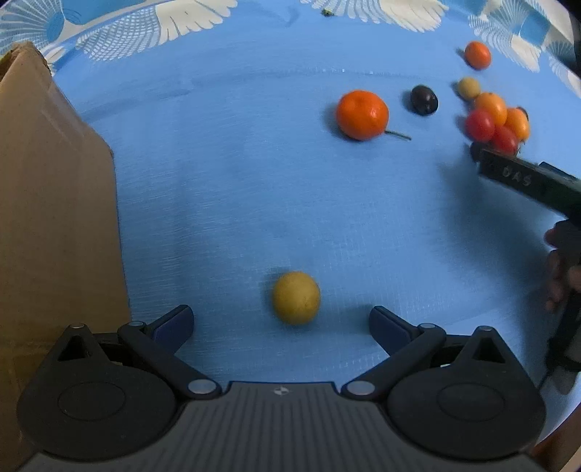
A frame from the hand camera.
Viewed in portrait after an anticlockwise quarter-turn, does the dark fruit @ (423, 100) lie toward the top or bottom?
top
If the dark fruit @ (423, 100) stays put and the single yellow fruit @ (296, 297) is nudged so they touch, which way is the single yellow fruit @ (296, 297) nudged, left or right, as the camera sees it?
right
